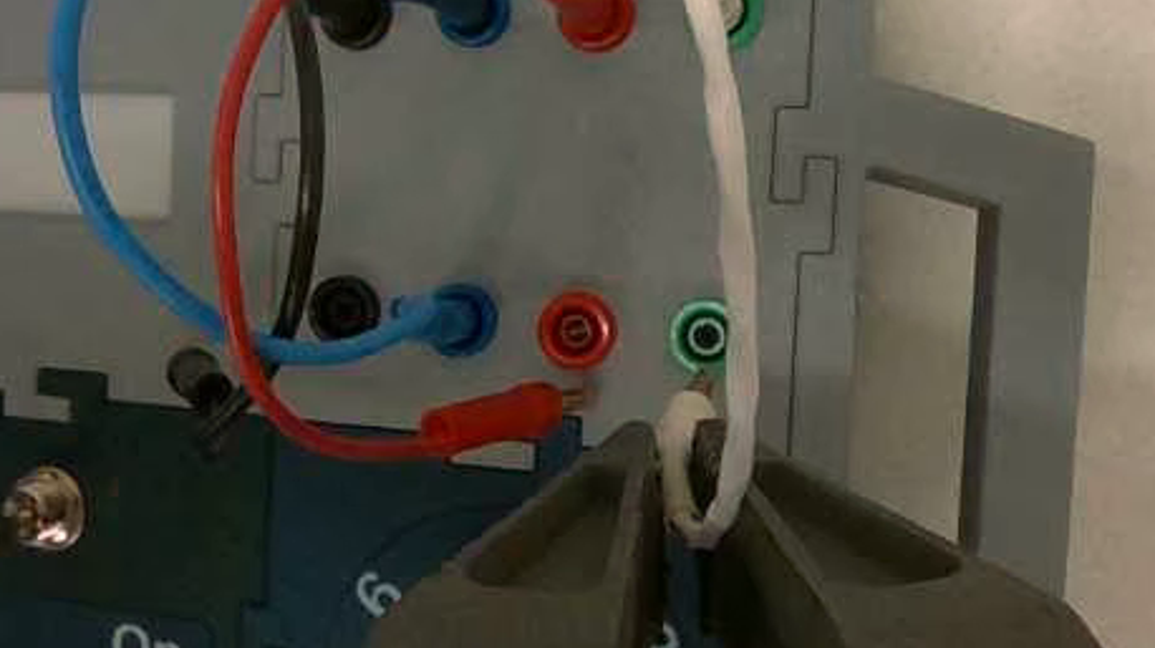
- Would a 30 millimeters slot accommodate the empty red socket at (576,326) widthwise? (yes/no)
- yes
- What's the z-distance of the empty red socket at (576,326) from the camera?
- Looks like 19.4 centimeters.
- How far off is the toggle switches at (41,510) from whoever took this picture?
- Roughly 21.3 centimeters.
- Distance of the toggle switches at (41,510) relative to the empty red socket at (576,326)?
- That's roughly 11.5 centimeters.
